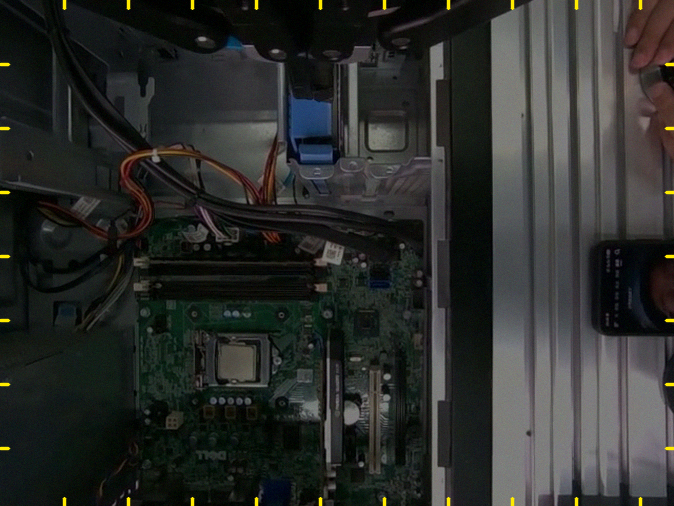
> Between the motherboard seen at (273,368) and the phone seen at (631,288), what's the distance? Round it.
31cm
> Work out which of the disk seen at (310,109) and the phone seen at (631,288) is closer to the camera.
the disk
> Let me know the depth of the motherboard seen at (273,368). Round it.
35cm
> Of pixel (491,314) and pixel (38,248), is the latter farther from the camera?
yes
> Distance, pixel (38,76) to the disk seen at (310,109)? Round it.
18cm
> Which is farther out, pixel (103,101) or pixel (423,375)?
pixel (423,375)
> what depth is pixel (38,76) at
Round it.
26cm
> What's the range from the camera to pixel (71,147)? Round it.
27cm
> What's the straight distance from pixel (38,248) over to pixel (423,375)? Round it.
36cm
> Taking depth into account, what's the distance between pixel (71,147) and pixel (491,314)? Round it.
28cm
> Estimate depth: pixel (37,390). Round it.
25cm
